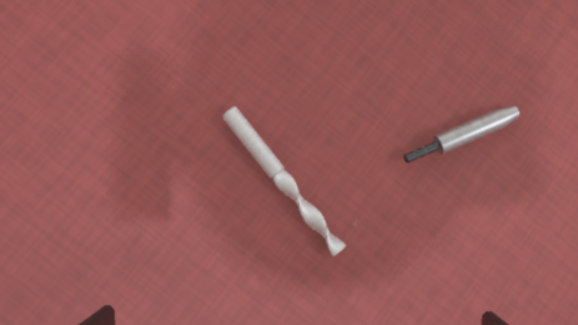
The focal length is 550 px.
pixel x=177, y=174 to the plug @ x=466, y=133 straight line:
107 millimetres
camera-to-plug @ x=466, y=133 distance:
203 millimetres
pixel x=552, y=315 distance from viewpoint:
207 millimetres
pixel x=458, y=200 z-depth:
208 millimetres
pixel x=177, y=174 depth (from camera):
200 millimetres
